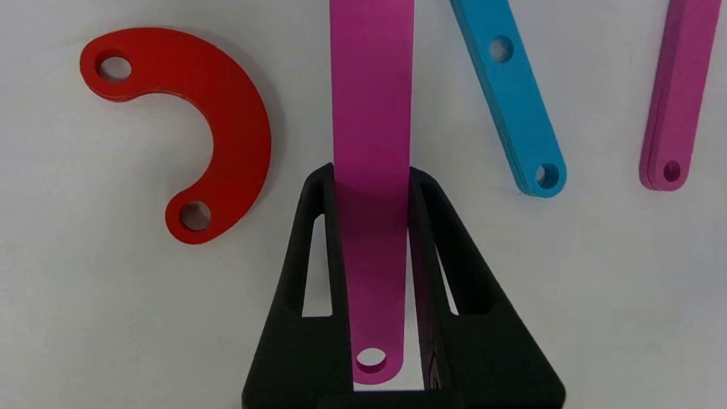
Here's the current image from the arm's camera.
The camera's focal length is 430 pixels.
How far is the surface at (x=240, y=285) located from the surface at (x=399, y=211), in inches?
It's about 2.5 inches.
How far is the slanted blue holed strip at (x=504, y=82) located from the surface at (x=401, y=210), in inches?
It's about 2.9 inches.
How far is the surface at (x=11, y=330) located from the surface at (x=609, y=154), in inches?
It's about 8.8 inches.
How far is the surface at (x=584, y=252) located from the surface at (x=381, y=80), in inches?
It's about 5.0 inches.
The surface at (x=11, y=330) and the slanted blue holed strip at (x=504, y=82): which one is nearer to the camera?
The surface at (x=11, y=330), by the look of it.
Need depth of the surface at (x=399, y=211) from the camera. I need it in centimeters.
I'd estimate 11.7 centimeters.
